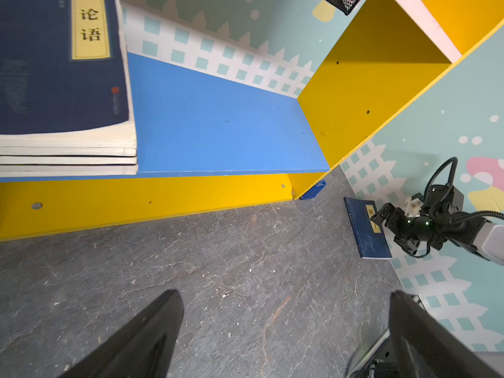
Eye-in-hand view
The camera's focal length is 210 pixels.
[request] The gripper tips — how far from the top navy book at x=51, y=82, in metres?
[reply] ~0.251 m
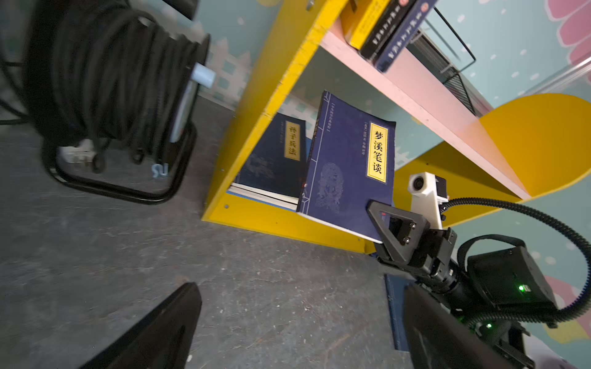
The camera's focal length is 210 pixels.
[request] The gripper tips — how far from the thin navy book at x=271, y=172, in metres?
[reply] ~0.262 m
